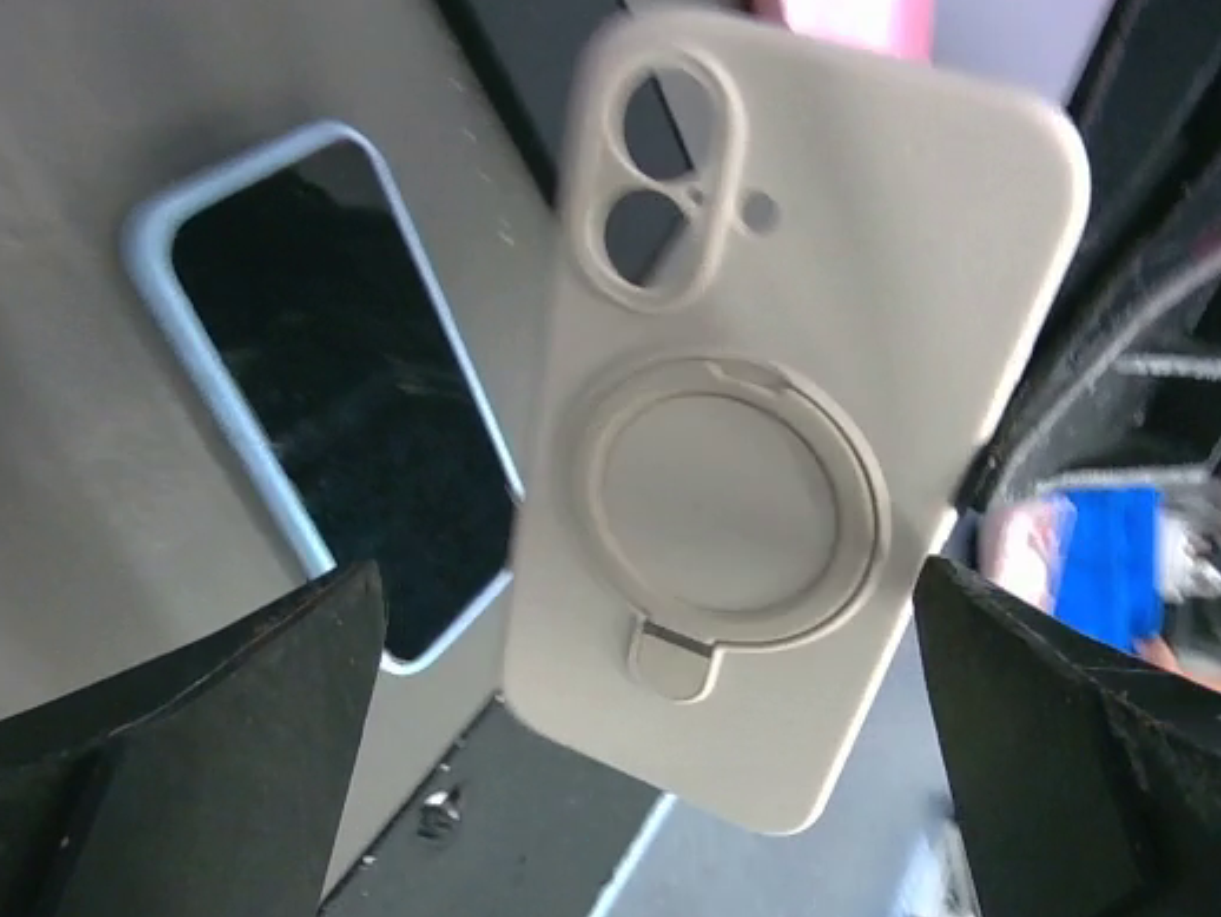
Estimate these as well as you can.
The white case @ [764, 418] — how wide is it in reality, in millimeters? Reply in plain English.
The span of the white case @ [764, 418] from edge to edge is 71 mm.
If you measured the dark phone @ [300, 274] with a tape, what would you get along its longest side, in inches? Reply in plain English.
End to end, the dark phone @ [300, 274] spans about 5.5 in.
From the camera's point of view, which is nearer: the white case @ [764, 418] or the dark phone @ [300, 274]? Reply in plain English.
When the white case @ [764, 418] and the dark phone @ [300, 274] are compared by distance to the camera, the closer is the white case.
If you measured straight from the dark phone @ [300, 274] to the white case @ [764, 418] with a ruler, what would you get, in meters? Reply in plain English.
Between the dark phone @ [300, 274] and the white case @ [764, 418], the distance is 0.147 m.
